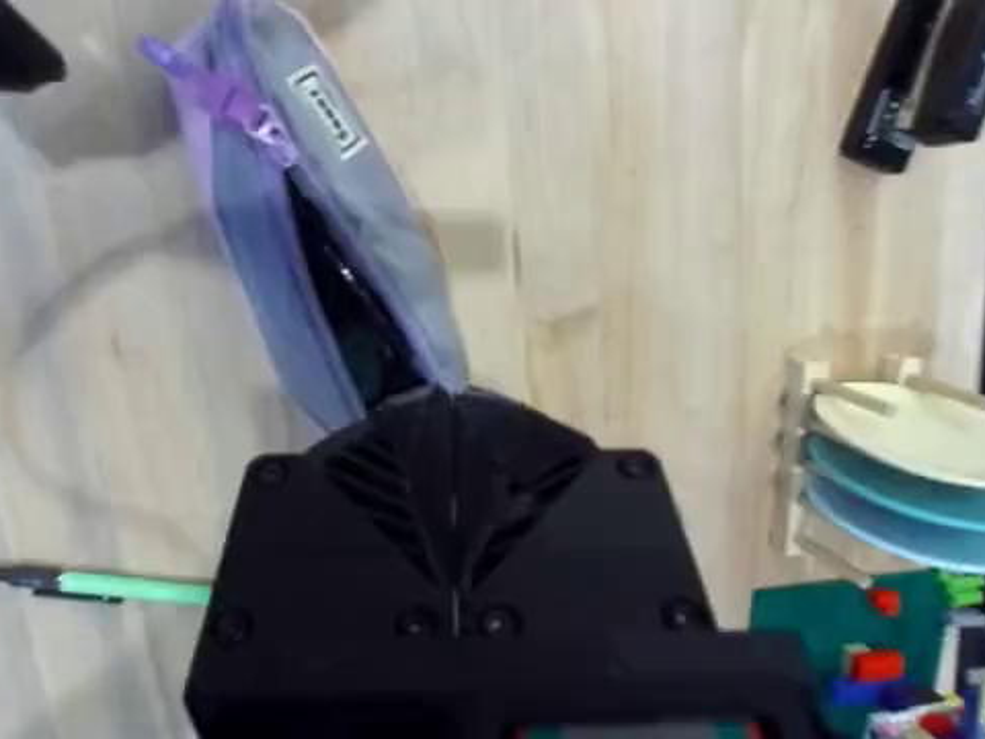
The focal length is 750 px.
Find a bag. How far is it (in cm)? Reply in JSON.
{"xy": [331, 253], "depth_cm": 30.6}
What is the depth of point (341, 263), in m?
0.311
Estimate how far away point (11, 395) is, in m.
0.366
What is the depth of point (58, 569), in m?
0.389
